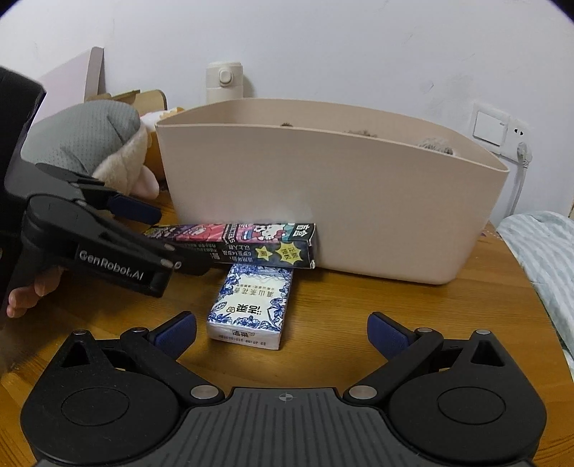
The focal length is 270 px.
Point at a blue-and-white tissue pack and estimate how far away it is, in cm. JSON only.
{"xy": [248, 311], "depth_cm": 16.2}
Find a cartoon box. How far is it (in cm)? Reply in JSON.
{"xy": [278, 245], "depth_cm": 17.8}
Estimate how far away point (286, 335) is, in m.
0.18
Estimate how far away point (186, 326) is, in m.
0.12
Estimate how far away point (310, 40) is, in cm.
35.1
